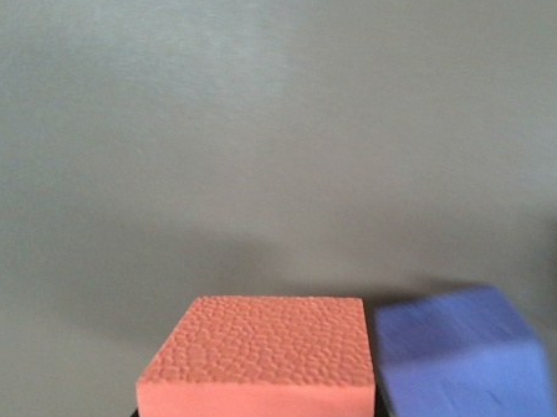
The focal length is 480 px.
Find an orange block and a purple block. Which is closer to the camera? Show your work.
Orange block: pixel (256, 394), depth: about 11.6 cm
Purple block: pixel (460, 358), depth: about 18.1 cm
Compare the depths: 11.6 < 18.1
Answer: orange block
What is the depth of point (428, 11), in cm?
21.1
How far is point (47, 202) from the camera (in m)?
0.250
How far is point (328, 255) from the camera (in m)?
0.239
